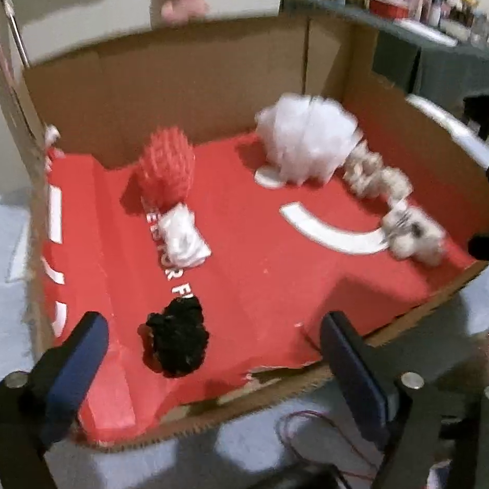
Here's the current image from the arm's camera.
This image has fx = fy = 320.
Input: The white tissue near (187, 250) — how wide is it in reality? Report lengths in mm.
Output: 26
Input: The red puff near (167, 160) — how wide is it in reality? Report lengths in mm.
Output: 46
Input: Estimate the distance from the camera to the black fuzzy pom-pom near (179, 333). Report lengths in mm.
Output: 175
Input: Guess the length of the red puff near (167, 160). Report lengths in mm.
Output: 69
